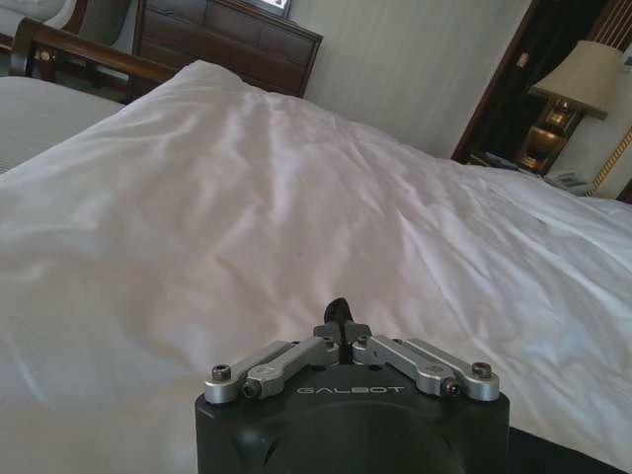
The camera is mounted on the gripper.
Which is nearer in depth, pixel <493, 205> or pixel <596, 54>?
pixel <493, 205>
For the log: distance between pixel <596, 54> and pixel <459, 210>?
1.91 metres
When you look at this picture and think about how far things are from the camera, which would you say is nearer, pixel <188, 15> or pixel <141, 327>?
pixel <141, 327>
How far is pixel <459, 210> from where the picture was taken?
0.81 metres
Work out how far pixel <308, 70> is from the camera's viewpoint.
2.70 metres
